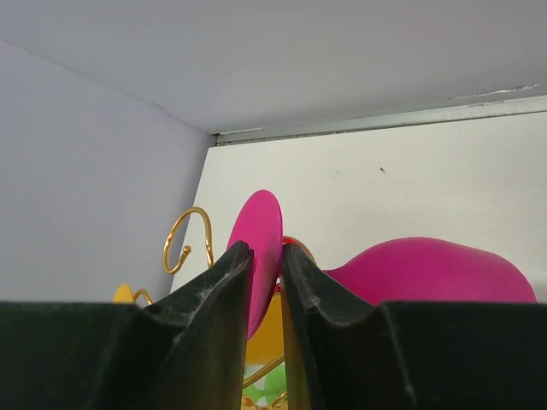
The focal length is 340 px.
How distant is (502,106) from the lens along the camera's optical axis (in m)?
0.437

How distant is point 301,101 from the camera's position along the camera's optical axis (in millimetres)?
618

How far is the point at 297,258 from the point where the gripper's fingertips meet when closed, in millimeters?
39

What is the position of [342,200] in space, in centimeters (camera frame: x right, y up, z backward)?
(12.0, 0.4, -56.7)

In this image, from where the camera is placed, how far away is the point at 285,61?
1.636 ft

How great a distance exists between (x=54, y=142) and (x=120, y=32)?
309mm

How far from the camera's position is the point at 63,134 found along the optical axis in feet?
2.277

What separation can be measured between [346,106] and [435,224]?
0.264 metres

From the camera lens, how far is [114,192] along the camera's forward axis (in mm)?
777

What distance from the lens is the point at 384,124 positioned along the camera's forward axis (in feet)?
1.833

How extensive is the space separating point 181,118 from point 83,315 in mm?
881

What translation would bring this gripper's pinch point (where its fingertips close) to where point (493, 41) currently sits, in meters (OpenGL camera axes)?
(0.246, 0.195, -0.215)

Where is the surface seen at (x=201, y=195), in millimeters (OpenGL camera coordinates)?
(-183, 19, -879)

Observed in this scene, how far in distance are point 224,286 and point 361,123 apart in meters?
0.557

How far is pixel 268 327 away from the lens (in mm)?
356

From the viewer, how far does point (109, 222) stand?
77.5 centimetres

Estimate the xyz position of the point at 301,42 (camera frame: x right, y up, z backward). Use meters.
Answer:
(0.040, 0.211, -0.440)

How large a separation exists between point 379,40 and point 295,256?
381 mm

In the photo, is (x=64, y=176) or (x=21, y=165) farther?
(x=64, y=176)

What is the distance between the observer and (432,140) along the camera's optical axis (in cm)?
48.6

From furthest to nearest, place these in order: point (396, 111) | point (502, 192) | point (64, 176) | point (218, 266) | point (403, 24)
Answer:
point (64, 176), point (396, 111), point (502, 192), point (403, 24), point (218, 266)

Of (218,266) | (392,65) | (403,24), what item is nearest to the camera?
(218,266)

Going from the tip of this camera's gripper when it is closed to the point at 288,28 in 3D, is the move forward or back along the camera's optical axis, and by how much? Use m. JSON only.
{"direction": "forward", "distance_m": 0.268}

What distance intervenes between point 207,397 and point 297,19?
421mm

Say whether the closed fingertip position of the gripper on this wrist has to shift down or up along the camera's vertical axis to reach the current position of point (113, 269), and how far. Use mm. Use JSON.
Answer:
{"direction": "down", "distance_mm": 140}

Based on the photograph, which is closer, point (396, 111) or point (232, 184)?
point (396, 111)

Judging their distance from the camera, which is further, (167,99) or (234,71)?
(167,99)
